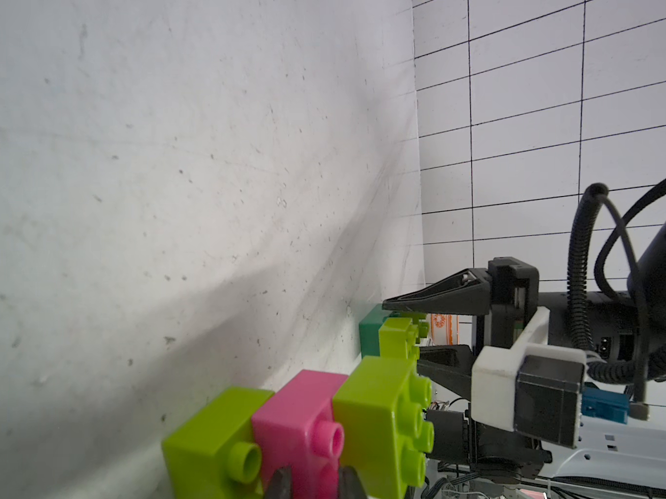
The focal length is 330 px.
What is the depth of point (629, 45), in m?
0.493
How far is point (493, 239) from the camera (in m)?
0.627
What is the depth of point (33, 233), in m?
0.064
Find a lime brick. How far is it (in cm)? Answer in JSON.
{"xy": [214, 458], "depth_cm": 8.5}
